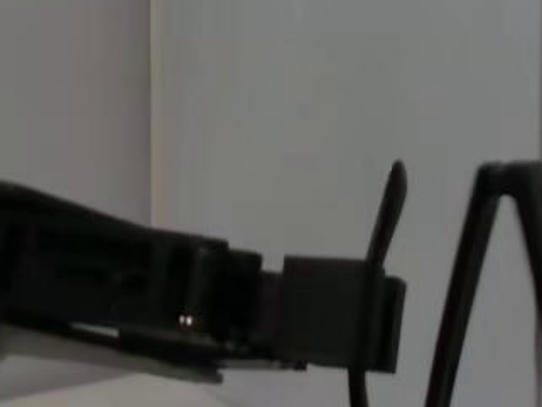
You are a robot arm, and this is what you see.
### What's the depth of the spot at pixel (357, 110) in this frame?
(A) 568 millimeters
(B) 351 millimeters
(A) 568 millimeters

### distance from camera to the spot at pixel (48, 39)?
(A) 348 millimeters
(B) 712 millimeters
(B) 712 millimeters

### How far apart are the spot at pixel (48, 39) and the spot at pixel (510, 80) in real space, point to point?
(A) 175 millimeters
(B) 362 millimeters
(B) 362 millimeters

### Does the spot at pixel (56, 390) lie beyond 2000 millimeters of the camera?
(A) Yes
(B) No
(B) No

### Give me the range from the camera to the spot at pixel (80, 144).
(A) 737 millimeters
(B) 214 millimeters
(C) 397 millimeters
(A) 737 millimeters

